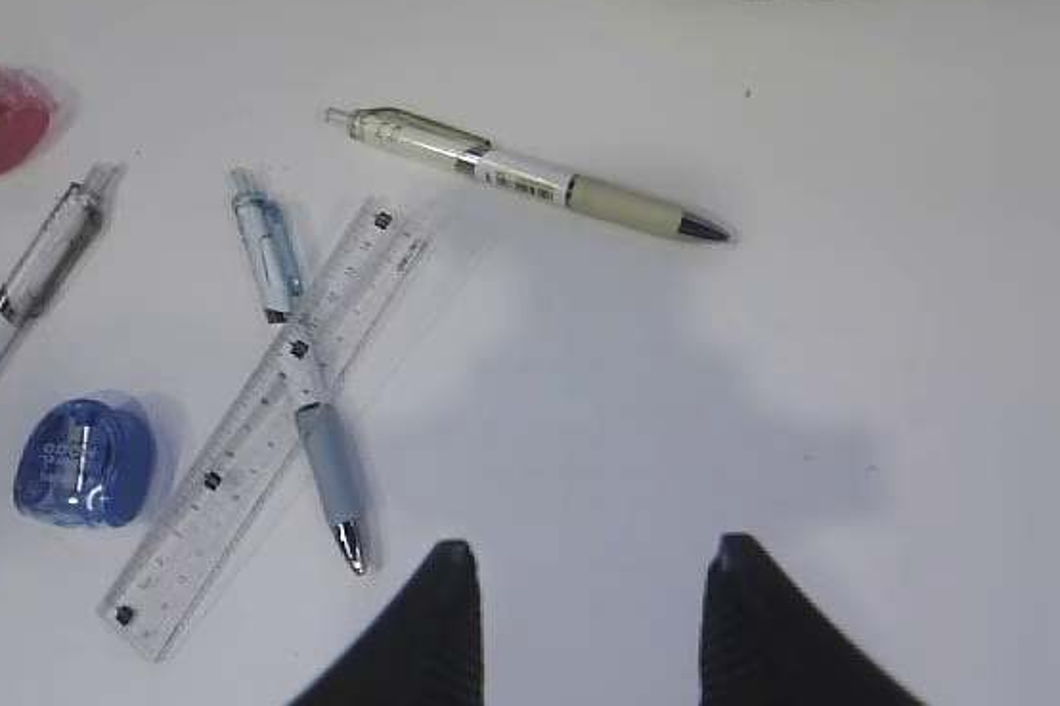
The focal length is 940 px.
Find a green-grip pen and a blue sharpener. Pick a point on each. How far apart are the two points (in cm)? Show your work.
Green-grip pen: at (534, 176), depth ≈ 31.4 cm
Blue sharpener: at (88, 462), depth ≈ 29.6 cm
Gap across the image ≈ 16.7 cm
Depth gap = 31.4 − 29.6 = 1.8 cm
Distance = √(gap across the image² + depth gap²) = √(16.7² + 1.8²) = 16.8 cm
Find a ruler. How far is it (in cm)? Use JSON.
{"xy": [265, 435], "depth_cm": 30.6}
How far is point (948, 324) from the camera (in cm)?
29.0
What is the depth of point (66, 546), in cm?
30.9
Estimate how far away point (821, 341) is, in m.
0.29
